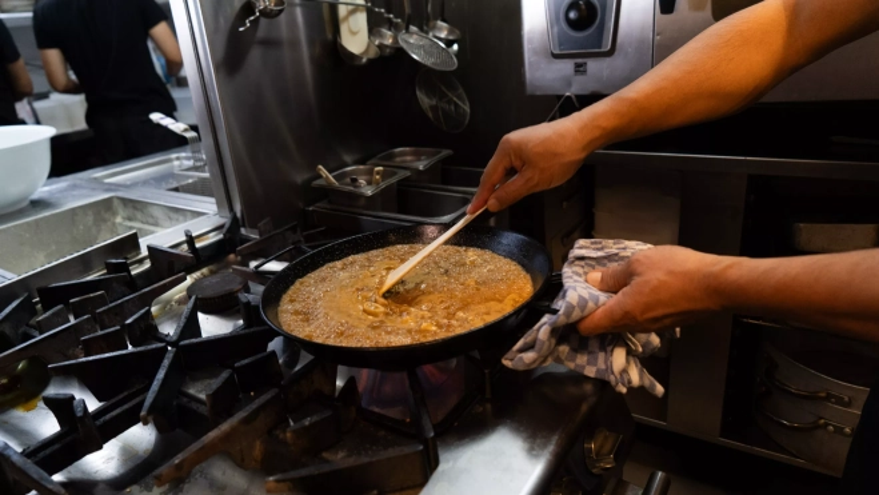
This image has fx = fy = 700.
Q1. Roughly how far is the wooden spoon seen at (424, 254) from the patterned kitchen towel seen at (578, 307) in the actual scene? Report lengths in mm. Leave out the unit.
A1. 253

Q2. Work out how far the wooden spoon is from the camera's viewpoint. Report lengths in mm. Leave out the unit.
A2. 880

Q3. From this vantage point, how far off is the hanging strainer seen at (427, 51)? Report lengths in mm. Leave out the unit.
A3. 1356

